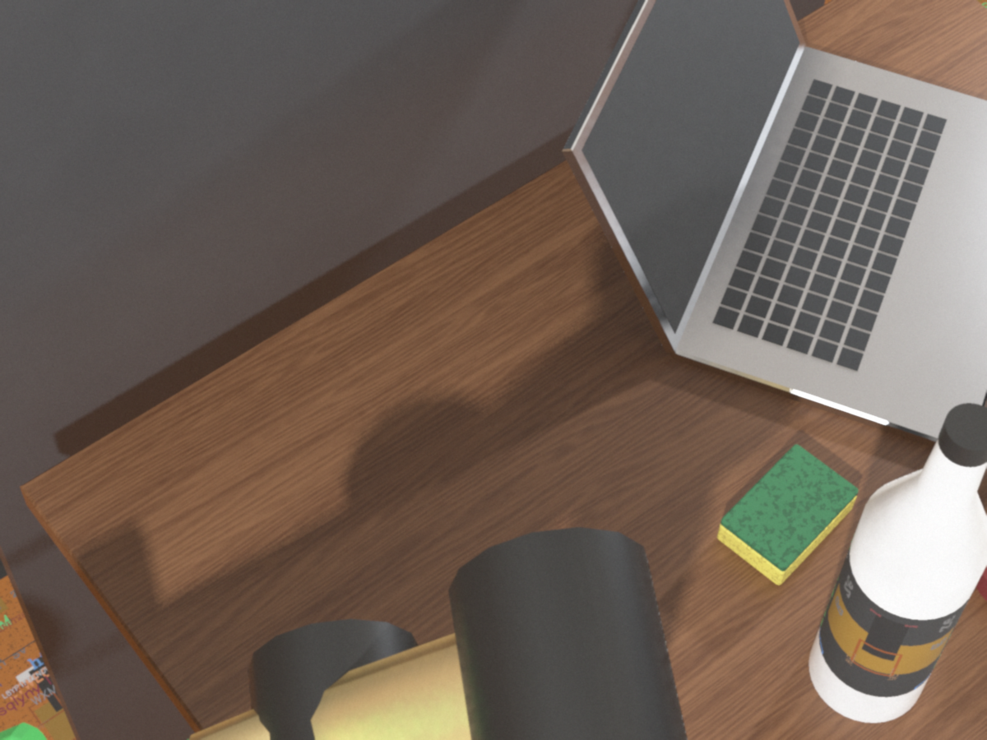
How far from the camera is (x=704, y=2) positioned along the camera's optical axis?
1375mm

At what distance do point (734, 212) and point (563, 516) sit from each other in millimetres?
297

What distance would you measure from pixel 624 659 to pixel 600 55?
914 mm

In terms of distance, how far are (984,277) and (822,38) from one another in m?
0.274

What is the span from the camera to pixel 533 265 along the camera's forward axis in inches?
55.67

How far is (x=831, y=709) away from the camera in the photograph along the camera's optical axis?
1216 millimetres

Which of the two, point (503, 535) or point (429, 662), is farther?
point (503, 535)

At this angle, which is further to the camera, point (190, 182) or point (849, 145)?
point (849, 145)

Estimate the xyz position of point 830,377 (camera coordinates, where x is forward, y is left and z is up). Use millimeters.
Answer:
(1348, -244, -6)

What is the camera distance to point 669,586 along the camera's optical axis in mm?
1264

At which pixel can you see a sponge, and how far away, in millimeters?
[787,514], 1267 millimeters

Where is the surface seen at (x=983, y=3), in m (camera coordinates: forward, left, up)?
(2.802, -0.737, 0.552)

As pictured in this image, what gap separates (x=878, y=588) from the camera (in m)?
1.079

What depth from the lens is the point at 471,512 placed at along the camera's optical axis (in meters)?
1.292

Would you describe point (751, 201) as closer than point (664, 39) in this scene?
No

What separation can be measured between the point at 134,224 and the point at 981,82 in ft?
2.298

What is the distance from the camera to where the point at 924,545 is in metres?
1.042

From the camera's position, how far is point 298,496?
129.7 cm
